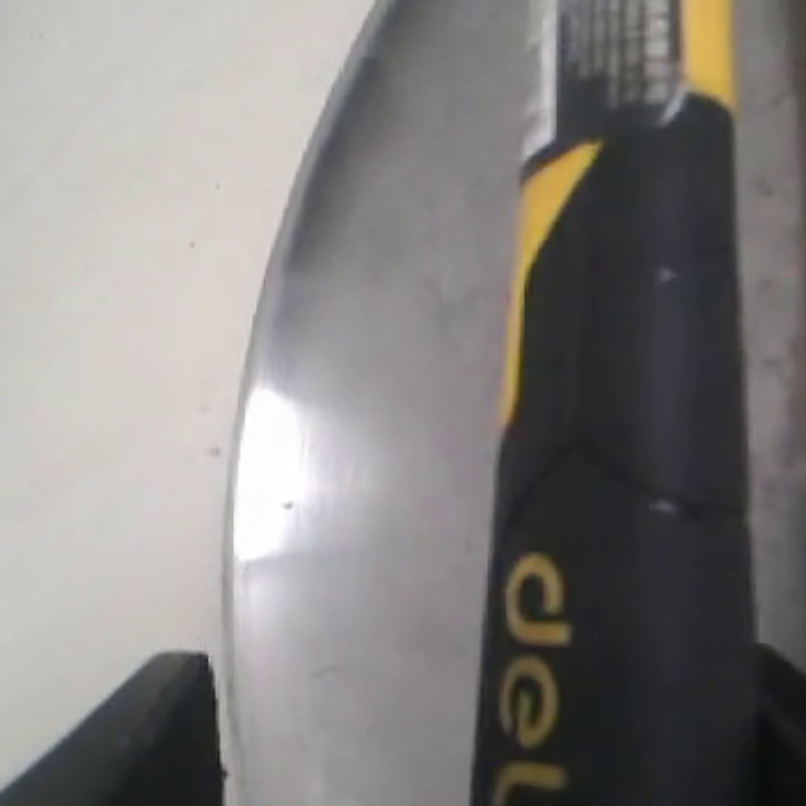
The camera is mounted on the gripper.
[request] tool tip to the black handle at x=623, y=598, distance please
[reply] Roughly 1.4 inches.
